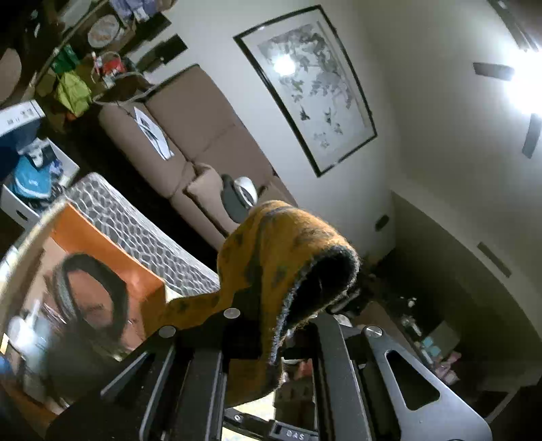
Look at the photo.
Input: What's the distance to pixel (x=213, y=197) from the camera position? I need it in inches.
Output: Roughly 43.3 inches.
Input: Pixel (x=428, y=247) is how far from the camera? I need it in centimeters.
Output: It's about 270.0 centimeters away.
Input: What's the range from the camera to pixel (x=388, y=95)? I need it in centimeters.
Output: The camera is 202.1 centimeters from pixel (x=388, y=95).
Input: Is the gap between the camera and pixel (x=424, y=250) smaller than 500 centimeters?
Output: yes
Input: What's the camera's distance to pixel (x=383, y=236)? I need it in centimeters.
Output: Close to 352.2 centimeters.
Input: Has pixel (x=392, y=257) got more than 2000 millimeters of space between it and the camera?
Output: yes
